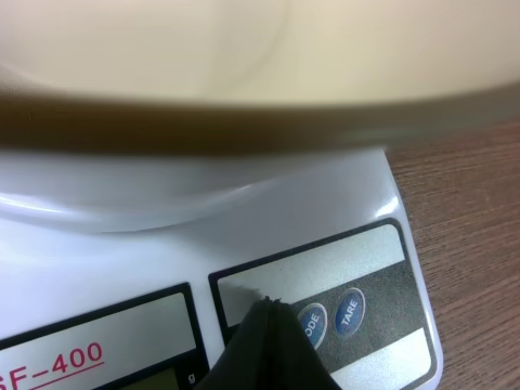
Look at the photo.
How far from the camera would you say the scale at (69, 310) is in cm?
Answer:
The range from the camera to the scale at (69, 310) is 7.9 centimeters.
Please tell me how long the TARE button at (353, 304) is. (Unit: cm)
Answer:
At its longest, the TARE button at (353, 304) measures roughly 1.5 centimeters.
